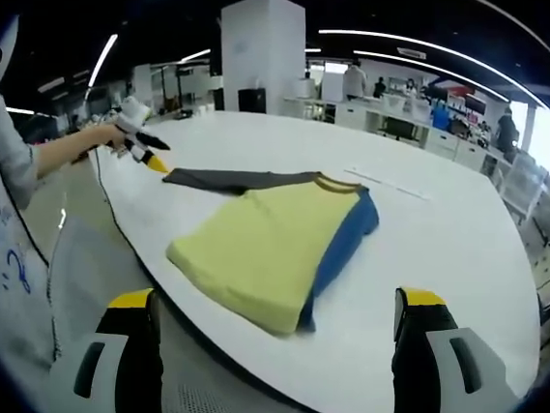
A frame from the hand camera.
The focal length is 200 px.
Question: What's the distance to the dark grey sleeve at 227,178 from the camera position?
Answer: 56.2 centimeters

Question: What's the depth to the thin pale strip at 388,184?
Answer: 54.2 centimeters

Question: So how far away from us is the white pillar at 261,52 in this picture?
Answer: 236.7 centimeters

Question: How far do you reckon the dark grey sleeve at 227,178 is from the white pillar at 261,52?
Answer: 281.7 centimeters

Question: How distant is the thin pale strip at 388,184 from the surface at 201,147?
Answer: 73.3 centimeters

Question: Guess how far the surface at 385,146 is from the lens.
Answer: 83.8 centimeters

Question: What is the distance between the camera and the surface at 402,331?
Answer: 6.8 centimeters

